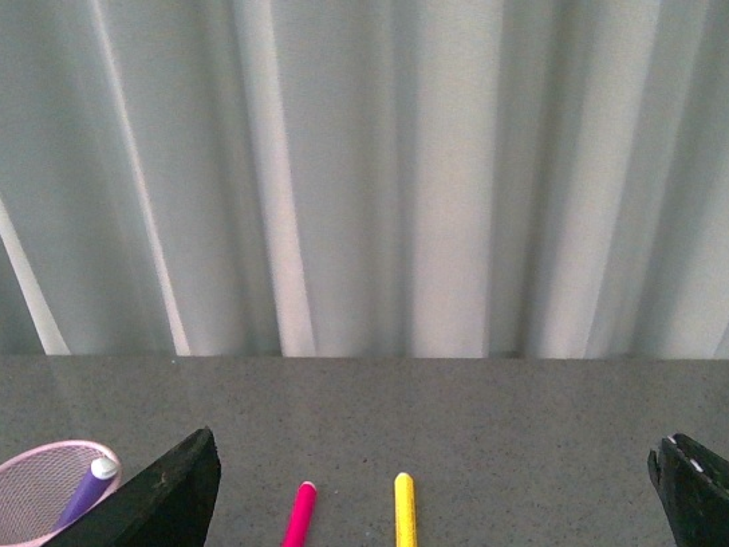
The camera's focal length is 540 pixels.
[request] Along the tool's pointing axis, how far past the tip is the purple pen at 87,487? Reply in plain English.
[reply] The purple pen at 87,487 lies ahead of the gripper tips, along the gripper axis, by 16.5 cm.
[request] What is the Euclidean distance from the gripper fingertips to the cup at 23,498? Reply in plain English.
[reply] The cup at 23,498 is located 37.9 cm from the end effector's fingertips.
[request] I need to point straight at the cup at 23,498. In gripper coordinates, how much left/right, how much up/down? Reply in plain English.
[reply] The alignment correction needed for the cup at 23,498 in gripper coordinates is 25.7 cm to the left and 21.3 cm down.
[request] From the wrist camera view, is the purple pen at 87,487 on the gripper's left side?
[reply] Yes.
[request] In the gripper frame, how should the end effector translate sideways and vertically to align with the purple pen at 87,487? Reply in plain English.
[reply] The alignment correction needed for the purple pen at 87,487 in the end effector's frame is 19.8 cm to the left and 18.7 cm down.
